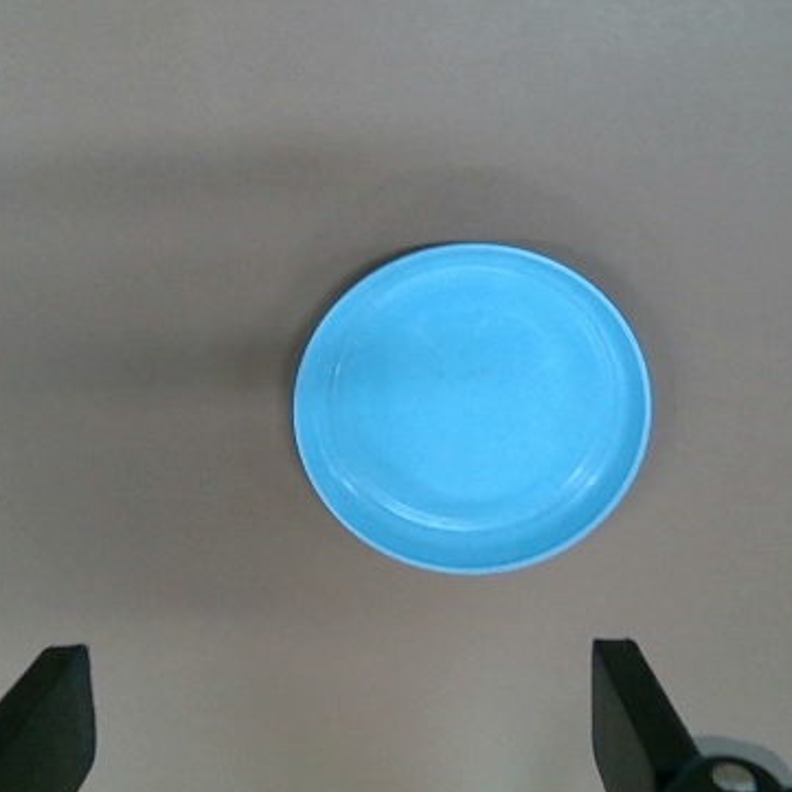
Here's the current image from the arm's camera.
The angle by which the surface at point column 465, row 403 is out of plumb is 89 deg.
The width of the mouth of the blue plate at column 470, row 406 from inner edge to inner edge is 7.3 in.
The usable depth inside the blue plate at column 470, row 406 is 0.7 in.
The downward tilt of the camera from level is 68 deg.
